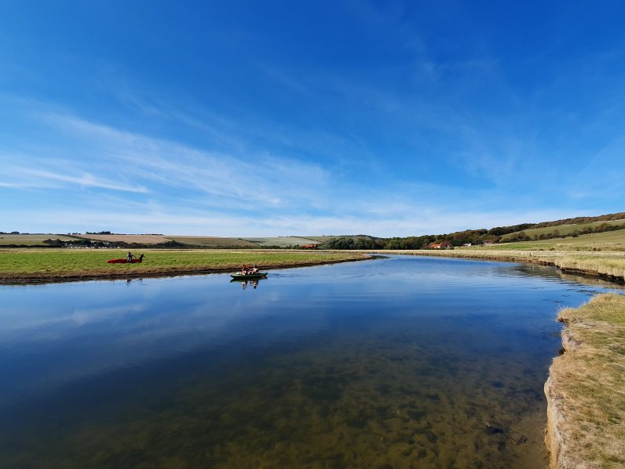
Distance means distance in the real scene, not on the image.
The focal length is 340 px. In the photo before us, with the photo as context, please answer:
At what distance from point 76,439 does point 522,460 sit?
33.1 ft

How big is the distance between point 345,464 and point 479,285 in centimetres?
3190

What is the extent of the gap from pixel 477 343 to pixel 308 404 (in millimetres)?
8744

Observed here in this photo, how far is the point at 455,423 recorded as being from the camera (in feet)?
26.3

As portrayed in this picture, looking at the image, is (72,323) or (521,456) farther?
(72,323)

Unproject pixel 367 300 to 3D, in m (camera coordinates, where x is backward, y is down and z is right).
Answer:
(-26.58, 5.41, 4.62)

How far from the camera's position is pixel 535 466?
627cm

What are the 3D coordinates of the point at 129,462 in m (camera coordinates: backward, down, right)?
(-7.54, 4.82, -3.76)

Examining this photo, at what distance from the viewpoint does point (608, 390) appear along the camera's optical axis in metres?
7.47

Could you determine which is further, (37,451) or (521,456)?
(37,451)

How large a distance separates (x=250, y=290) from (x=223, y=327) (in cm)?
1420

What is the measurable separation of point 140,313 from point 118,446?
16.6 m

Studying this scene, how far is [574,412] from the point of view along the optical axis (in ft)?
21.8

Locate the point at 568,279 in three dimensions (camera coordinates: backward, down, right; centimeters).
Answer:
(-3673, 549, 3042)

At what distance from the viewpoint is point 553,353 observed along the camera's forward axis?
40.7 ft

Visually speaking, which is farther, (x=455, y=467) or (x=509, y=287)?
(x=509, y=287)

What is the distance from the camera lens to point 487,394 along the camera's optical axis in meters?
9.42

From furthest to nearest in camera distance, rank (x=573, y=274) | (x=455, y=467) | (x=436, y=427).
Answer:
(x=573, y=274) > (x=436, y=427) > (x=455, y=467)

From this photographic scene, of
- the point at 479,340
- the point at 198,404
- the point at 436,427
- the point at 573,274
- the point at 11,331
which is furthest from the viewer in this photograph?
the point at 573,274

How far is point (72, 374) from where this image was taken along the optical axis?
13.1m

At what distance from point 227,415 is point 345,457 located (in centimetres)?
362

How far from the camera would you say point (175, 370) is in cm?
1295

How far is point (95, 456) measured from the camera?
7847 mm
